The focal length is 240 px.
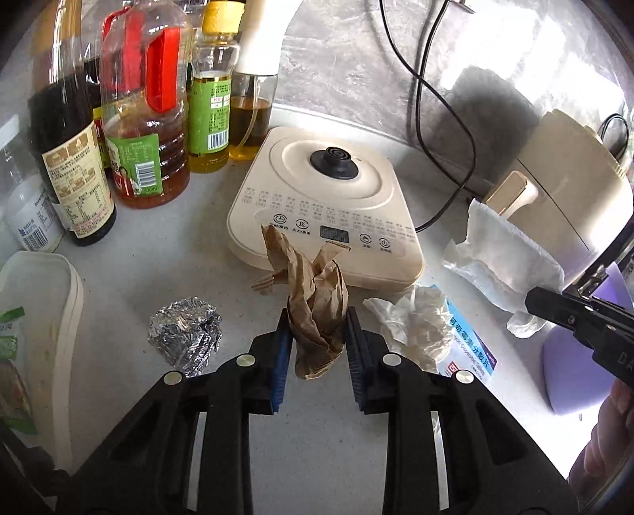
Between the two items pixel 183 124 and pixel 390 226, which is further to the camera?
pixel 390 226

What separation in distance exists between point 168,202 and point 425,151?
0.35m

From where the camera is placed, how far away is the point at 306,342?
0.10 metres

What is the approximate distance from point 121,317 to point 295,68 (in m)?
0.33

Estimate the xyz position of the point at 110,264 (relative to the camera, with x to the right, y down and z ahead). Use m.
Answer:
(-0.169, 0.008, 0.147)

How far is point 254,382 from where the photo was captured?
0.232 ft

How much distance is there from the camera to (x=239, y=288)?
0.17 meters

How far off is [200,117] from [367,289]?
22.5cm

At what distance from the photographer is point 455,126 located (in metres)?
0.30

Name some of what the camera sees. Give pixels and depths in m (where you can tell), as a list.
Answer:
- white plastic wrapper (503, 257)
- crumpled brown paper bag (312, 301): 0.107 m
- crumpled white tissue (412, 329): 0.152 m
- blue-and-white packet (471, 349): 0.165 m
- grey counter (159, 260): 0.165 m

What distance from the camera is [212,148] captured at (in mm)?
221

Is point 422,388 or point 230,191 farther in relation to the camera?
point 230,191

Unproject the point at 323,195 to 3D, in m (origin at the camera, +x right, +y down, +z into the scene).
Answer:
(0.007, -0.055, 0.223)

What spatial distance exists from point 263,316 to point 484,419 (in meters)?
0.15

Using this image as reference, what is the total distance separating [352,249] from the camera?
0.623 feet

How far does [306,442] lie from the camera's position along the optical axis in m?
0.12

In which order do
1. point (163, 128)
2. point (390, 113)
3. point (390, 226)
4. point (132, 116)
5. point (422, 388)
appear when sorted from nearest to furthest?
point (422, 388)
point (132, 116)
point (163, 128)
point (390, 226)
point (390, 113)

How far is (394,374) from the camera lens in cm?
7.1
